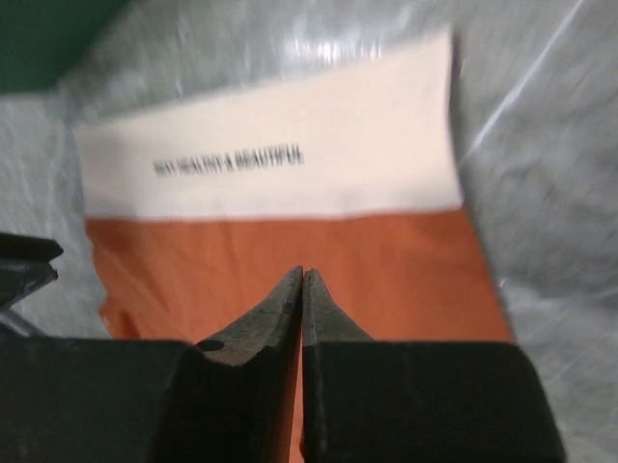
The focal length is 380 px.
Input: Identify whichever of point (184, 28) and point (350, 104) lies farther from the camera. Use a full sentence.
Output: Checking point (184, 28) against point (350, 104), the farther from the camera turns out to be point (184, 28).
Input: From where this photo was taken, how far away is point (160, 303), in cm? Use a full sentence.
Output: From the lens, point (160, 303) is about 31.2cm away.
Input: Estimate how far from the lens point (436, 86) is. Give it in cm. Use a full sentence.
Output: Point (436, 86) has a depth from the camera of 16.9cm.
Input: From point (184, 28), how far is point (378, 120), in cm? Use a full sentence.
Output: Point (378, 120) lies at a distance from point (184, 28) of about 13.7cm.
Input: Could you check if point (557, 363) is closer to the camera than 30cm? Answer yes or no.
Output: yes
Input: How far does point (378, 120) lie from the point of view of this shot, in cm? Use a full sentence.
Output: The range from the camera to point (378, 120) is 18.6cm.
